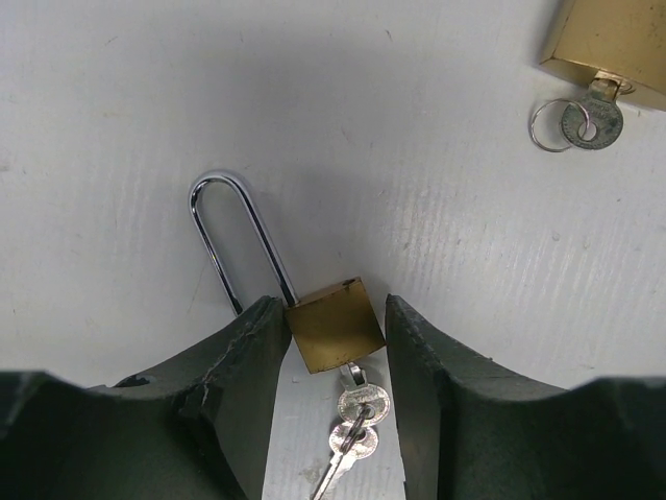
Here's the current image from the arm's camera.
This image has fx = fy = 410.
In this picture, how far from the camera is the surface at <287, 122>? Somewhere near 142 mm.
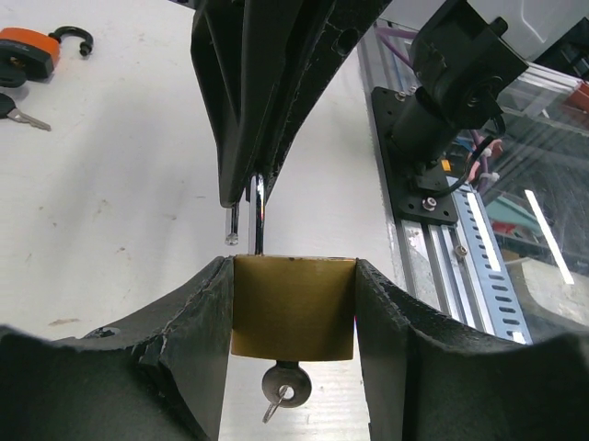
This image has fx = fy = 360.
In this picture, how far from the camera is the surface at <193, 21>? Somewhere near 156 mm.
